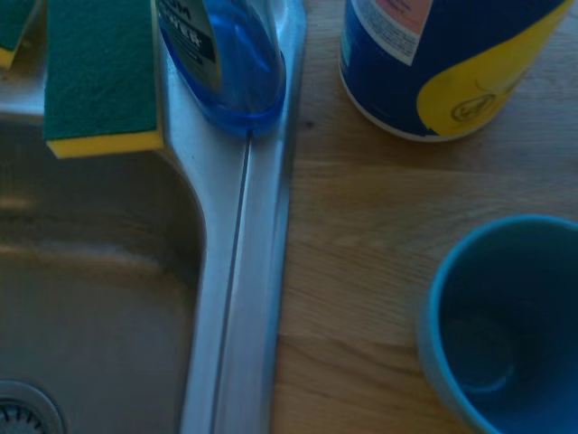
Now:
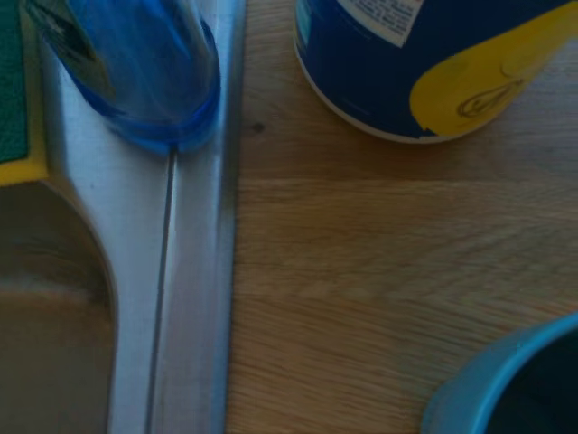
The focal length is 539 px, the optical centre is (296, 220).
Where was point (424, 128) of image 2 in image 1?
[427, 128]
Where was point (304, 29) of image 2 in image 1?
[346, 55]
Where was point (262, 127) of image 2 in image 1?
[312, 124]
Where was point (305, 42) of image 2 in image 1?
[347, 65]
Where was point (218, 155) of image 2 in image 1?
[280, 140]
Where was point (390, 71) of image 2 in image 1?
[406, 83]
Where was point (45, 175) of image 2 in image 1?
[161, 146]
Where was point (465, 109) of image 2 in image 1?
[456, 114]
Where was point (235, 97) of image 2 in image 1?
[295, 102]
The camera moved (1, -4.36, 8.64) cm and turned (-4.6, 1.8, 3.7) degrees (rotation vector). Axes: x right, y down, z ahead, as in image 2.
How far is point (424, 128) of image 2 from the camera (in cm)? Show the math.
In image 1: (427, 128)
Lens distortion: small
Corrected for the turn = (427, 128) rotated by (4.6, -1.8, -3.7) degrees = (404, 76)
Parallax in y = 76 - 128 = -52 px
Pixels from centre = 76 - 220 = -144 px
Depth = (focal length · move down - pixels from centre · move ahead) / parallax = (539 · (-4.36) - (-144) · 8.64) / (-52) = (-2350.04 - (-1244.16)) / (-52) = -1105.88 / (-52) = 21.3 cm
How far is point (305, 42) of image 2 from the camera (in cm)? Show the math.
In image 1: (347, 65)
Lens distortion: small
Corrected for the turn = (347, 65) rotated by (4.6, -1.8, -3.7) degrees = (319, 15)
Parallax in y = 15 - 42 = -27 px
Pixels from centre = 15 - 220 = -205 px
Depth = (focal length · move down - pixels from centre · move ahead) / parallax = (539 · (-4.36) - (-205) · 8.64) / (-27) = (-2350.04 - (-1771.2)) / (-27) = -578.84 / (-27) = 21.4 cm
